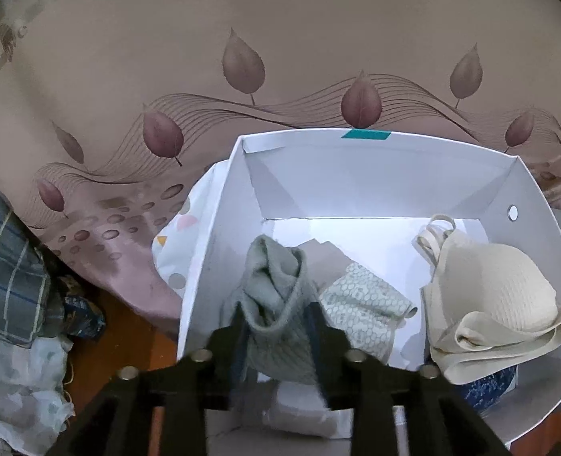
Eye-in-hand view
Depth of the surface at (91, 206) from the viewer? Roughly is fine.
approximately 0.37 m
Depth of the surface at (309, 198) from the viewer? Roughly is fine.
approximately 0.25 m
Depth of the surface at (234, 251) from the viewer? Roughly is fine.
approximately 0.19 m
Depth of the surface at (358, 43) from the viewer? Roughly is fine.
approximately 0.22 m
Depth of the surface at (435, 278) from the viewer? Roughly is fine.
approximately 0.21 m
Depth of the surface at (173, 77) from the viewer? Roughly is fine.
approximately 0.26 m
